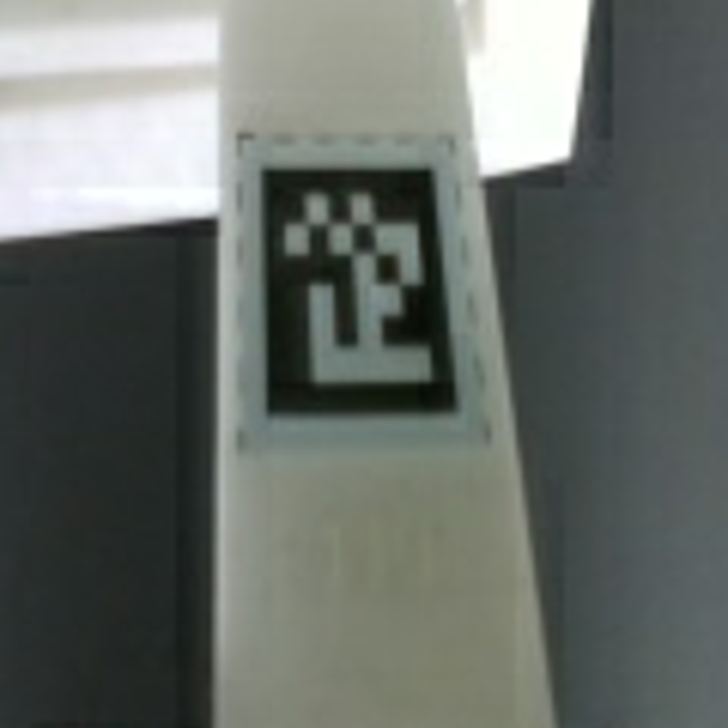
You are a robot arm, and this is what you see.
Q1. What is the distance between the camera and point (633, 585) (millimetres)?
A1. 344 millimetres

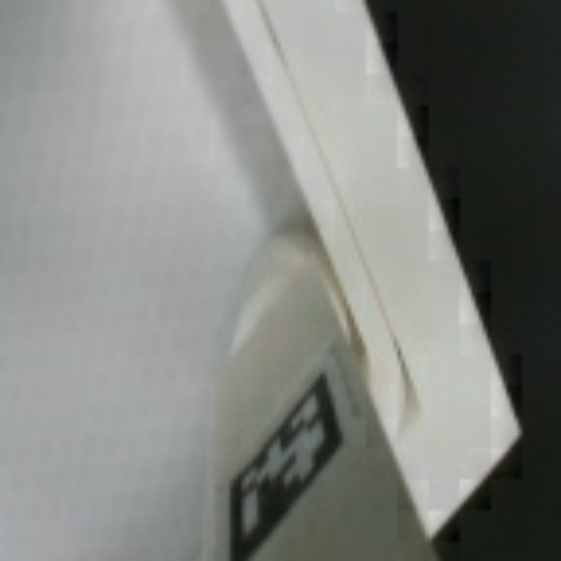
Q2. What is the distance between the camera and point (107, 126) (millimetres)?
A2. 184 millimetres

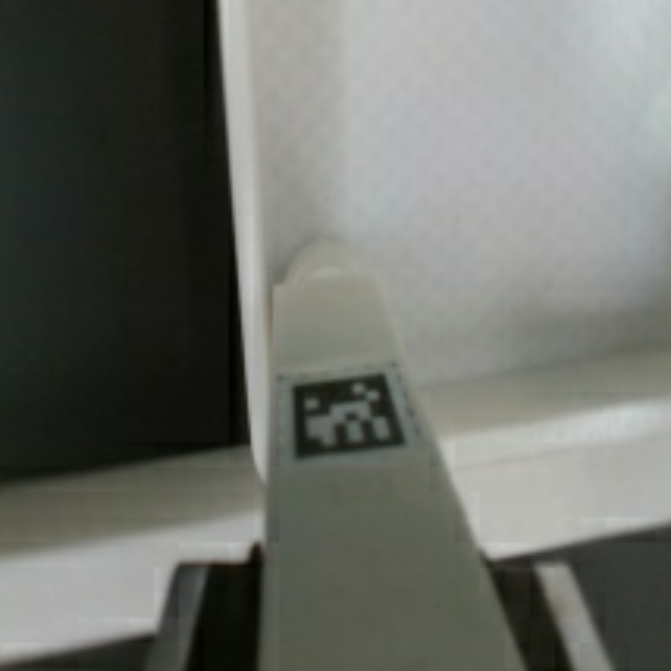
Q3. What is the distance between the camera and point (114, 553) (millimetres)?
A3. 156 millimetres

